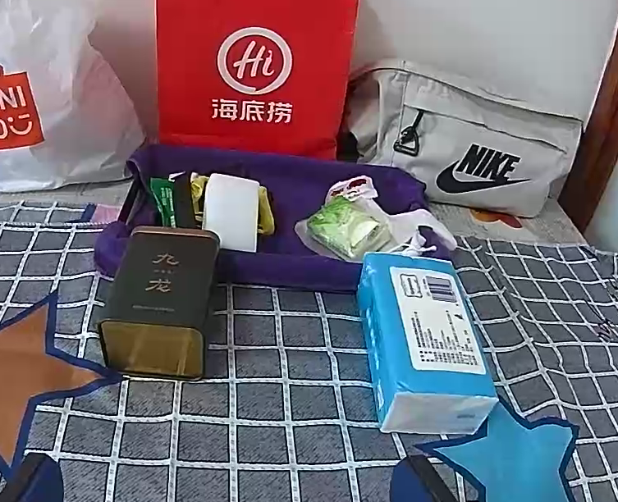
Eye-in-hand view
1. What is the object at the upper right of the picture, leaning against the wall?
It is a light grey Nike bag with a zipped front pocket.
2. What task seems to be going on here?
A robot or hand-held gripper seems to be sorting small items into or out of a purple basket.
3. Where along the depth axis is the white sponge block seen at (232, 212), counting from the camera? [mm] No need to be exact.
485 millimeters
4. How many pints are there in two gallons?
16 pints
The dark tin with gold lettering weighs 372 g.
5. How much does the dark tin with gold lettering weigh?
372 g
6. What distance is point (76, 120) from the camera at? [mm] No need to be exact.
498 millimeters
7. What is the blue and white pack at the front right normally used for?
It looks like a pack of tissues, which are used for wiping hands, faces or surfaces.
